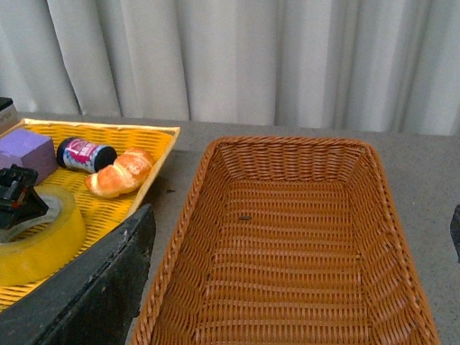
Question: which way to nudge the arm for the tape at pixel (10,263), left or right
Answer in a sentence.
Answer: Compared with the jaws, the tape at pixel (10,263) is off to the left.

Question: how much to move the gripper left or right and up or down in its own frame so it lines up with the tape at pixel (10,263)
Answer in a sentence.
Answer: To center the tape at pixel (10,263) on the tool axis, the gripper moves 0.27 metres to the left and 0.23 metres down.

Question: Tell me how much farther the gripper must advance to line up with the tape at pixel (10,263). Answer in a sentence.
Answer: The forward distance from the fingertips along the gripper's axis to the tape at pixel (10,263) is 0.17 metres.

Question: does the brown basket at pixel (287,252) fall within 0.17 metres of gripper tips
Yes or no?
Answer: No.

